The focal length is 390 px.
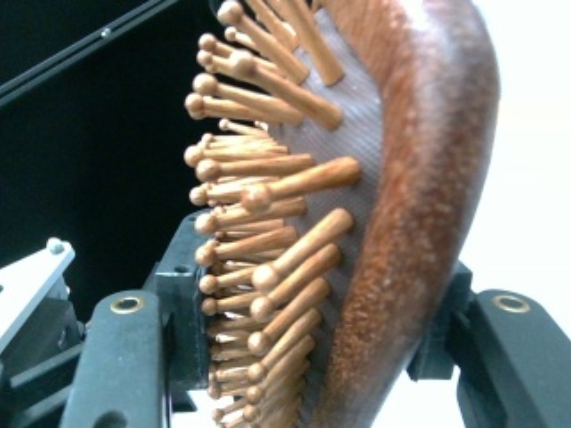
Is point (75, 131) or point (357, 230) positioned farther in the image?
point (75, 131)

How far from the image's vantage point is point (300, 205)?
7.5 centimetres

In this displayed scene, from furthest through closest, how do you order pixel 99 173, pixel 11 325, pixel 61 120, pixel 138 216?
1. pixel 138 216
2. pixel 99 173
3. pixel 61 120
4. pixel 11 325

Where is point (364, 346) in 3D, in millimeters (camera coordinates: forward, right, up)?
(65, 13, -22)

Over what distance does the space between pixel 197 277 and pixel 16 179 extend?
1.126 meters

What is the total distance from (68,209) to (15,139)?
225 millimetres

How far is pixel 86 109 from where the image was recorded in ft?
3.427

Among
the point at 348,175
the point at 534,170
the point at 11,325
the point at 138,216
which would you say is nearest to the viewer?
the point at 348,175

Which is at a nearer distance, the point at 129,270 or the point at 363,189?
the point at 363,189

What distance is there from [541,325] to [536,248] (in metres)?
0.247

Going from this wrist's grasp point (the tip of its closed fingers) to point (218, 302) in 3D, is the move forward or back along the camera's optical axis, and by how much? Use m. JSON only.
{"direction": "back", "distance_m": 0.033}

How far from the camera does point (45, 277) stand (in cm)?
13.6

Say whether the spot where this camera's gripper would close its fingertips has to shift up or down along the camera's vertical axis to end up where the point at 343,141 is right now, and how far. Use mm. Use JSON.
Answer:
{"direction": "up", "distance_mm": 18}

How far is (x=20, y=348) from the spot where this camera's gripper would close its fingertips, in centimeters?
11.0

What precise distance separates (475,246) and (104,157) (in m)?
1.054

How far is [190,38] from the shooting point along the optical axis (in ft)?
3.990

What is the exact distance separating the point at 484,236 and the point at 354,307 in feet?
0.950

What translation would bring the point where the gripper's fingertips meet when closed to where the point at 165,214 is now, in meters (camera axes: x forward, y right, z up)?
(1.130, -0.395, 0.004)

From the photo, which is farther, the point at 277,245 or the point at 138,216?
the point at 138,216

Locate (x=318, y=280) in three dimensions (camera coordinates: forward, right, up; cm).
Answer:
(7.5, 0.6, -1.3)

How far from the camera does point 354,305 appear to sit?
0.064 meters

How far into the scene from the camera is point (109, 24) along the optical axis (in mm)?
1038

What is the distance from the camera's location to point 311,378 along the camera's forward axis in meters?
0.083

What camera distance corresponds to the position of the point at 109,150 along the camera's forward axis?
110.3 cm

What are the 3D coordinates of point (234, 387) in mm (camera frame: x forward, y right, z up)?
(85, -11, -39)

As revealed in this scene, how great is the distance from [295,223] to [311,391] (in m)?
0.037

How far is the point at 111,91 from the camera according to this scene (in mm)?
1079
